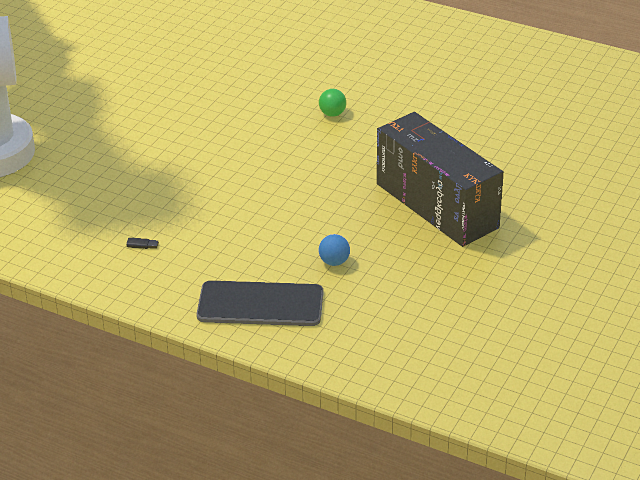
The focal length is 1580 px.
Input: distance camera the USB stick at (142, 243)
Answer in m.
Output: It's about 2.03 meters away.
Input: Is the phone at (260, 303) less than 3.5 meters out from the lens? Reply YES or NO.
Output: YES
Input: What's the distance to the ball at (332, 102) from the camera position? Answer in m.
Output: Roughly 2.23 meters from the viewpoint.
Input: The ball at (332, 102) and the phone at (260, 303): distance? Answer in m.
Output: I'd say 0.42 meters.
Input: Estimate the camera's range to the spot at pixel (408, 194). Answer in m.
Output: 2.08 meters or so.
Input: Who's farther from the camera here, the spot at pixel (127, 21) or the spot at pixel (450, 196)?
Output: It would be the spot at pixel (127, 21).
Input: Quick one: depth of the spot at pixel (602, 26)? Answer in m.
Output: Maybe 3.87 meters.
